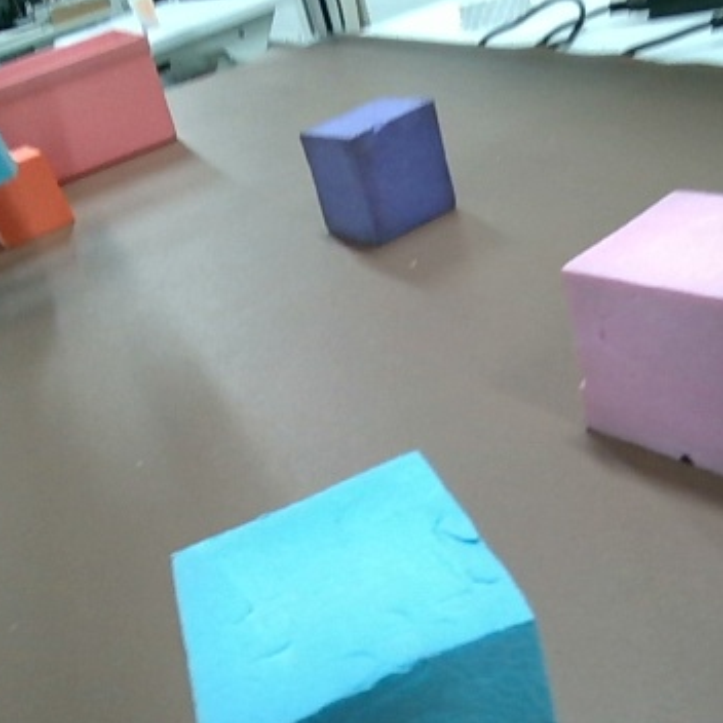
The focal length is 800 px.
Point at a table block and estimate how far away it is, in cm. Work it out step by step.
Position in the image: (376, 159)
Endpoints: (318, 189), (444, 153)
Span in pixels = √((444 - 318)² + (189 - 153)²) = 131 px
Actual span ≈ 7.9 cm
Distance = focal length × actual span / span in pixels = 800 × 7.9 / 131 = 48.2 cm
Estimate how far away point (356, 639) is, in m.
0.15
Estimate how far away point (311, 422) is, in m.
0.33
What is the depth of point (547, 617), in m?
0.22
